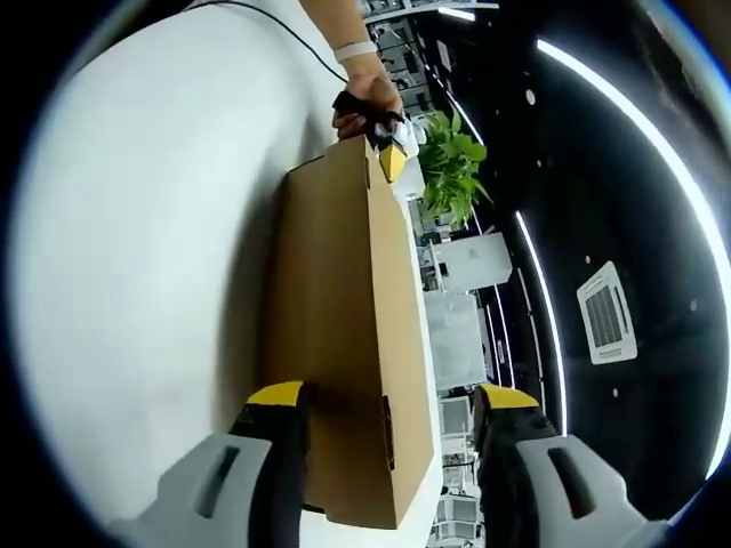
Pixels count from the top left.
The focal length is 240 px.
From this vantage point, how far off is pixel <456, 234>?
Its depth is about 511.8 centimetres.

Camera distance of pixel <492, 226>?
Looks like 488.1 centimetres.

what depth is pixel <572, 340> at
Somewhere near 272.8 centimetres.

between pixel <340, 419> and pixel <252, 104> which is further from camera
Pixel <252, 104>, by depth.

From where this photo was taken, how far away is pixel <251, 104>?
Estimated at 16.8 centimetres.

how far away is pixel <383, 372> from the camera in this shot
It's about 11.4 centimetres away.

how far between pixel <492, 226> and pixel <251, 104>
They're about 547.0 centimetres apart.

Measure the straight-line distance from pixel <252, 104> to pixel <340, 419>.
About 28.1 centimetres, straight-line.

